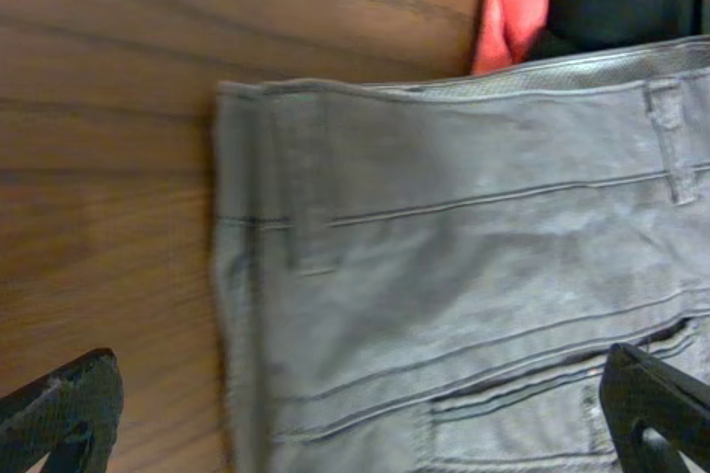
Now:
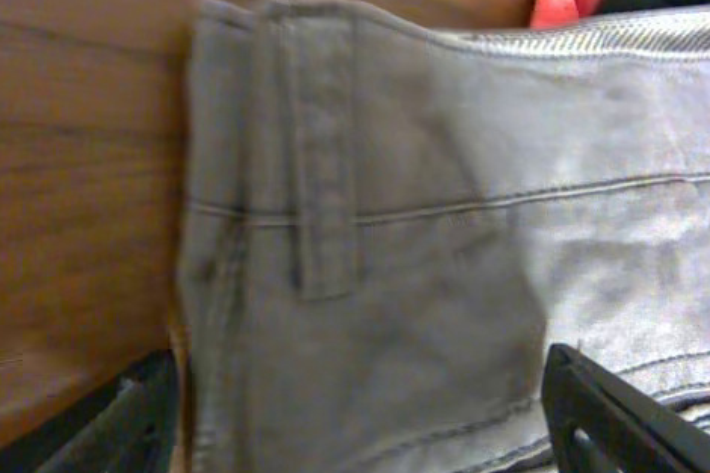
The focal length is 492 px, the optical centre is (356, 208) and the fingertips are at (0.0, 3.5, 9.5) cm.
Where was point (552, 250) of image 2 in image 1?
[476, 240]
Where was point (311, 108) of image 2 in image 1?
[297, 152]
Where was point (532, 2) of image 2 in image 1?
[473, 52]
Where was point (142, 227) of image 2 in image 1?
[185, 236]
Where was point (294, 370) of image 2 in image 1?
[293, 330]
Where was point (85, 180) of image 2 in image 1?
[143, 206]
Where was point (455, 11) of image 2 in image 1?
[411, 65]
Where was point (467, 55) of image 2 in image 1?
[410, 105]
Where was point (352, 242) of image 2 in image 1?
[329, 238]
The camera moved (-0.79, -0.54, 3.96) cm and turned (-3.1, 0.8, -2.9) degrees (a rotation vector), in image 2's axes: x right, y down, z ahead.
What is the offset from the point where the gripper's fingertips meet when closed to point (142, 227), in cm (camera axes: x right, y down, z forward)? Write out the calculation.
Match in image 1: (185, 236)
Lens distortion: small
Without the rotation = (185, 236) rotated by (3.1, -0.8, 2.9) degrees = (177, 201)
Parallax in x = 177 - 142 = 35 px
Pixels from centre = 177 - 356 = -179 px
Depth = (focal length * move right - pixels from centre * move ahead) / parallax = (492 * (-0.79) - (-179) * 3.96) / 35 = (-388.68 - (-708.84)) / 35 = 320.16 / 35 = 9.1 cm
Right of the camera = (x - centre x) * depth / focal length = (142 - 356) * 9.1 / 492 = -4.0 cm
Down from the camera = (y - centre y) * depth / focal length = (227 - 208) * 9.1 / 492 = 0.4 cm
From the fingertips = (right, down, depth) - fingertips = (-4.0, 0.4, 9.1) - (0.0, 3.5, 9.5) = (-4.0, -3.1, -0.4) cm
If I closed now, would that point be between the fingertips? no
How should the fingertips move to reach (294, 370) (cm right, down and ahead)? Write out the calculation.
Match in image 1: (293, 330)
Lens distortion: small
Without the rotation = (293, 330) rotated by (3.1, -0.8, 2.9) degrees = (281, 299)
Parallax in y = 299 - 370 = -71 px
Pixels from centre = 299 - 208 = 91 px
Depth = (focal length * move down - pixels from centre * move ahead) / parallax = (492 * (-0.54) - 91 * 3.96) / (-71) = (-265.68 - 360.36) / (-71) = -626.04 / (-71) = 8.8 cm
Right of the camera = (x - centre x) * depth / focal length = (294 - 356) * 8.8 / 492 = -1.1 cm
Down from the camera = (y - centre y) * depth / focal length = (370 - 208) * 8.8 / 492 = 2.9 cm
From the fingertips = (right, down, depth) - fingertips = (-1.1, 2.9, 8.8) - (0.0, 3.5, 9.5) = (-1.1, -0.6, -0.7) cm
If I closed now, would that point be between the fingertips? yes
